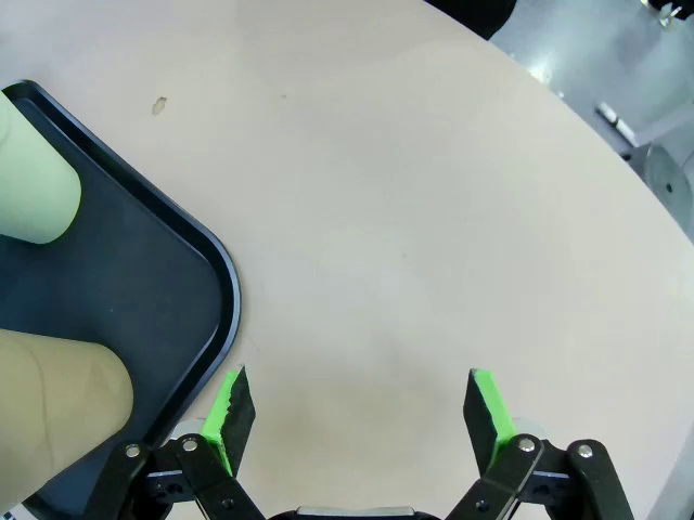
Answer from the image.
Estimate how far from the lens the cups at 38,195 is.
7.3 in
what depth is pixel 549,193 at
11.4 in
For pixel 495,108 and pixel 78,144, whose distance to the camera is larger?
pixel 495,108
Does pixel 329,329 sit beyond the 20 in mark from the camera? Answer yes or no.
no
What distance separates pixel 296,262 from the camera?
10.0 in
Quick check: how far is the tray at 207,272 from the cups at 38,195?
4.9 in
